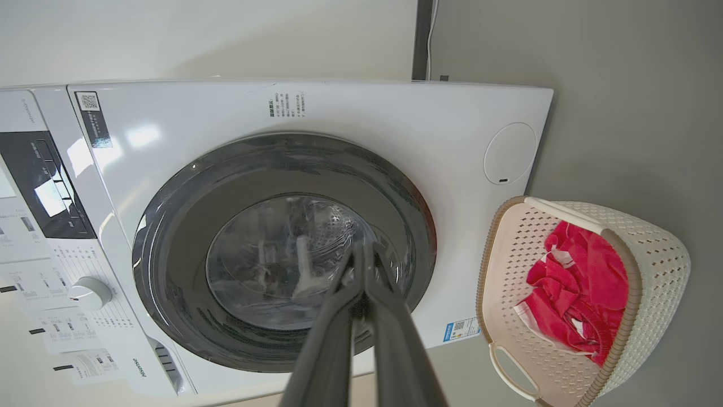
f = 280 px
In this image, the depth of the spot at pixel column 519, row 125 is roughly 475 mm.
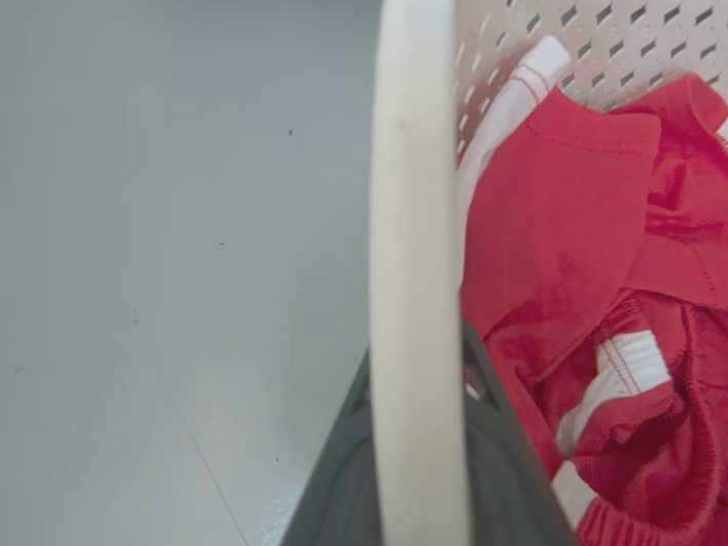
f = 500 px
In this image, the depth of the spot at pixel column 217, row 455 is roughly 220 mm.
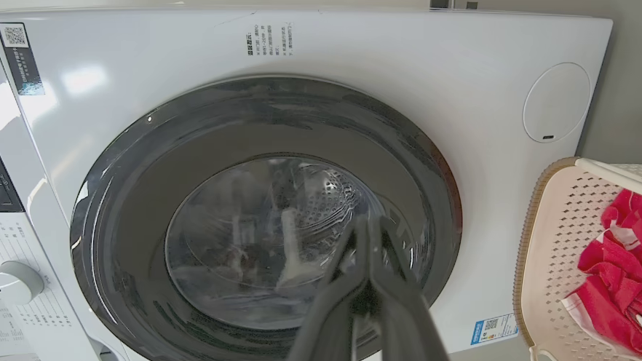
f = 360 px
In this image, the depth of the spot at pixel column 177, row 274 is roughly 493 mm.
